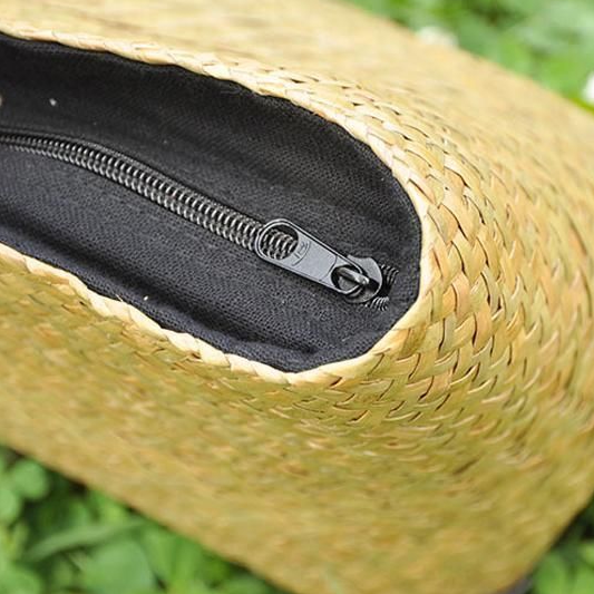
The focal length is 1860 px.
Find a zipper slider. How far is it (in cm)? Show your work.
Position in the image: (320, 262)
Endpoints: (257, 233), (381, 290)
Span in the image = √((381 − 257)² + (290 − 233)²) = 136 px
True span ≈ 3.0 cm
Distance = focal length × true span ÷ span in the image = 1860 × 3.0 ÷ 136 = 41.0 cm
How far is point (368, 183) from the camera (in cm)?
41.2
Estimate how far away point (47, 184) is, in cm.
43.2
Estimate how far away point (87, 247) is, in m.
0.426
